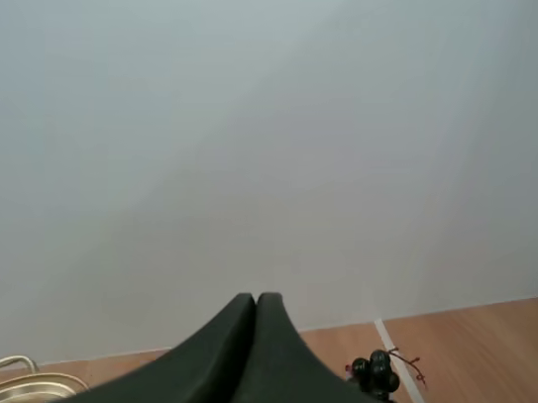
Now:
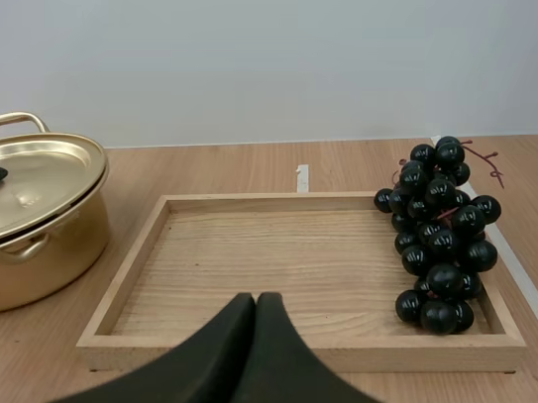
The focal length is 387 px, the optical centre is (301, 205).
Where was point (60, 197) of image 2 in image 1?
out of view
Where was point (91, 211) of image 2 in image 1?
out of view
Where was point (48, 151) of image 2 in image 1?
[36, 393]
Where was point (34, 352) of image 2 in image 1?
out of view
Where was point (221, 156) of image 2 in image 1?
hidden
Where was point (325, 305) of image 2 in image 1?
out of view
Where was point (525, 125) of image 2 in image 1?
[448, 303]
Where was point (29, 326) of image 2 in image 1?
out of view
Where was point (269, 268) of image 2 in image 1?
out of view
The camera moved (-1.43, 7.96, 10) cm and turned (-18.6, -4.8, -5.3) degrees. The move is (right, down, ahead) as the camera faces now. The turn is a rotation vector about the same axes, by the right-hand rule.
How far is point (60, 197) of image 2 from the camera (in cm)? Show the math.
Match in image 1: out of view, so can't triangulate
Depth ≈ 27.6 cm
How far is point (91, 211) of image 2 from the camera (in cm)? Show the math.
Match in image 1: out of view, so can't triangulate
Depth ≈ 29.5 cm
